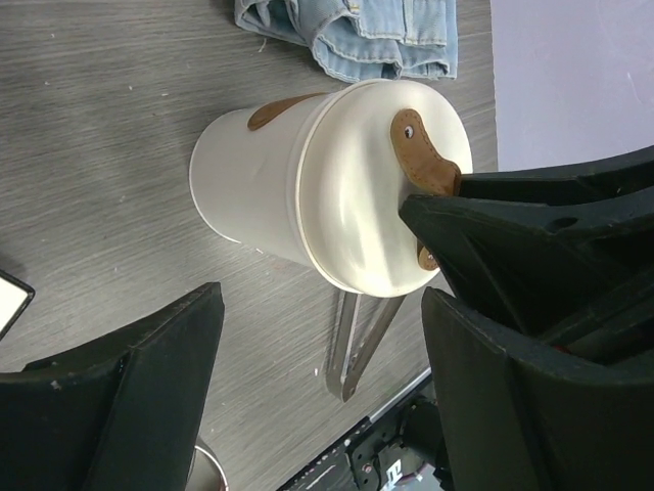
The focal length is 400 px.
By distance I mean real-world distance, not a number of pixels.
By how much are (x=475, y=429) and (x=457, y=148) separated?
14.8 centimetres

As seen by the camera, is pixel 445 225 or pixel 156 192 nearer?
pixel 445 225

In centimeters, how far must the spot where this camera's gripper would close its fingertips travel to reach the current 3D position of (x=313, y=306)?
23.6

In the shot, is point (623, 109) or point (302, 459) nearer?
point (302, 459)

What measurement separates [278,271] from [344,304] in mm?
89

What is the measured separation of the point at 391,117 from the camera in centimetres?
17.6

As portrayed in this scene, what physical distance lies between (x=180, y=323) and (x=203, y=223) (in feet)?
0.678

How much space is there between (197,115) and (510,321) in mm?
244

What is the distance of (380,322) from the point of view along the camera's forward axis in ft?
1.373

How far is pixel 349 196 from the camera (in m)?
0.172

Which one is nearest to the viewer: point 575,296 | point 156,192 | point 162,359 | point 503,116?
point 162,359

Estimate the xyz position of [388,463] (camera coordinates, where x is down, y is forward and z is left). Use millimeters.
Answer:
(264, 486, -75)

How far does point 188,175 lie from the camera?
0.945ft

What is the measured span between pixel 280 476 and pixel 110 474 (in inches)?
14.42

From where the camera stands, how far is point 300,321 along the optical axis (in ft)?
1.231

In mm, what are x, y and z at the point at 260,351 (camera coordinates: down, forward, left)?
(91, 353, 59)

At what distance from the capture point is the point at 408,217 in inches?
7.00

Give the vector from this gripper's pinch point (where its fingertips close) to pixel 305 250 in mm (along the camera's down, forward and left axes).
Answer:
(-16, 43, 8)

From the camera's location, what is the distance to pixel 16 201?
0.753 feet

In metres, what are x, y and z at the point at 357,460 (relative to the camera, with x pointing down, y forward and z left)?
(0.241, 0.451, -0.034)

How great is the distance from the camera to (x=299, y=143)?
18.5cm

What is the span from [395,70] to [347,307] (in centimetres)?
22.4

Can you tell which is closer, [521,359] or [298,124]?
[521,359]

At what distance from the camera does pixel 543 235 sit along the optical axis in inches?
4.73

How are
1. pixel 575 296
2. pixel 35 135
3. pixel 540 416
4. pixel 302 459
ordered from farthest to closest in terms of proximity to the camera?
1. pixel 302 459
2. pixel 35 135
3. pixel 575 296
4. pixel 540 416

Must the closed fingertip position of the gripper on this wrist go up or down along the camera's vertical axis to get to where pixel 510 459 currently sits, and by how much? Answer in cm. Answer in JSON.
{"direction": "down", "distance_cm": 2.5}

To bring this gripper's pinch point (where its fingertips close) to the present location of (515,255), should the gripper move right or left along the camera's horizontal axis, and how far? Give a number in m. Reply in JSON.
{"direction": "right", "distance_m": 0.068}
